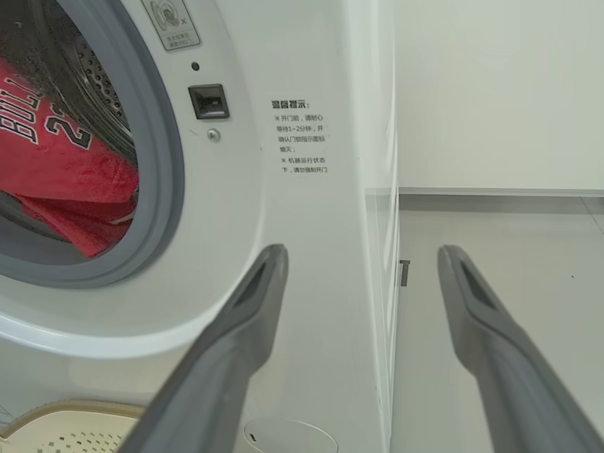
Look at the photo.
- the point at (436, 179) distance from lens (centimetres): 81.6
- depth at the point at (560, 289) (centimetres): 62.4
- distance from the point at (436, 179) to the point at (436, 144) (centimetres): 8.6
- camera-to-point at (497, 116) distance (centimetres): 69.6
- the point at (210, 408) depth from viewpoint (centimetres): 6.5
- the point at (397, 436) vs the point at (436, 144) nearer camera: point at (397, 436)
